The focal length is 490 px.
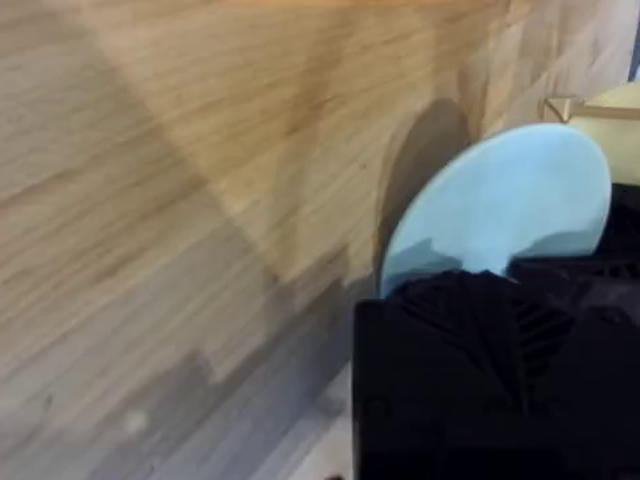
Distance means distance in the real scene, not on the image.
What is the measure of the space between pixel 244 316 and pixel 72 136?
6.2 centimetres

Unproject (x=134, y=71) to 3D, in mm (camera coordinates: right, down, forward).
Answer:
(-34, -31, 90)

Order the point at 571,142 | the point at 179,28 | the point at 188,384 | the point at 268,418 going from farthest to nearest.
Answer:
the point at 571,142 → the point at 268,418 → the point at 188,384 → the point at 179,28

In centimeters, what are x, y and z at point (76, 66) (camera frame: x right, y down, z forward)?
(-4.0, -2.9, 8.2)

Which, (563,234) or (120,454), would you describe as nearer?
(120,454)

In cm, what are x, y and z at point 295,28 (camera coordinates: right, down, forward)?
(-0.6, -5.2, 12.1)

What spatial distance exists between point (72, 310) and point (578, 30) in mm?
432

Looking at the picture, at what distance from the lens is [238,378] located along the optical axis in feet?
0.432

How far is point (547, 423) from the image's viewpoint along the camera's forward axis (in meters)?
0.104

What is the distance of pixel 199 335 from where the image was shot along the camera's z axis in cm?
11.7

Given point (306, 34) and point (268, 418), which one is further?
point (268, 418)

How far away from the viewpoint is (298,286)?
5.72 inches

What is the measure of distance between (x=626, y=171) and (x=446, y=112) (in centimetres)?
22.0

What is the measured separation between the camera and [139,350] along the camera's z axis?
0.341ft

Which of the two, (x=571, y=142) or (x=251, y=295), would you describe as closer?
(x=251, y=295)

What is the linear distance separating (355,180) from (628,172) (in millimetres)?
286

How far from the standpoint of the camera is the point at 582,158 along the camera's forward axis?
18.2 cm

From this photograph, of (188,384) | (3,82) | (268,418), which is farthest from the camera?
(268,418)

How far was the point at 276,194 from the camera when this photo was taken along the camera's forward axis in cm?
12.9

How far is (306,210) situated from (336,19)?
53 millimetres

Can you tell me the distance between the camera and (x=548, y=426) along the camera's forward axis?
0.341 ft

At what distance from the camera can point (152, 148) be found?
9.7 cm

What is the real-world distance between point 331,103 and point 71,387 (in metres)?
0.096
